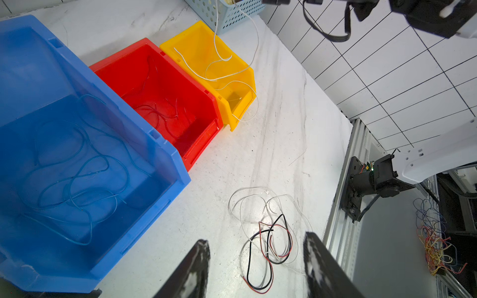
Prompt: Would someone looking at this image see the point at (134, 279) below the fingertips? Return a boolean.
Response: true

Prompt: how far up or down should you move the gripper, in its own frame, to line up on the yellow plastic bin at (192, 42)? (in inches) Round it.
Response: up by 5 in

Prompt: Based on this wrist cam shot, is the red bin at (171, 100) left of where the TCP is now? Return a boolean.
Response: true

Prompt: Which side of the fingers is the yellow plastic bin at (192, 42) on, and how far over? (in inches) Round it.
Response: left by 4 in

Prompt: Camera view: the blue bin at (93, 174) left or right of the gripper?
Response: left

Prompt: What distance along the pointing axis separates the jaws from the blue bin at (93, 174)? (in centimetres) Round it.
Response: 14 cm

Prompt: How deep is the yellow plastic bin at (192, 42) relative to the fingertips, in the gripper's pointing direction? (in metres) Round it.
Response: 0.32 m

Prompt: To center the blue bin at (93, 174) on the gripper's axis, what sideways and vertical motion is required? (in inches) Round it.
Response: left by 9 in, down by 2 in

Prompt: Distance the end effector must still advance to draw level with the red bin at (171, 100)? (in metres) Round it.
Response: 0.27 m

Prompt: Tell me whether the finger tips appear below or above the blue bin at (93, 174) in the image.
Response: below

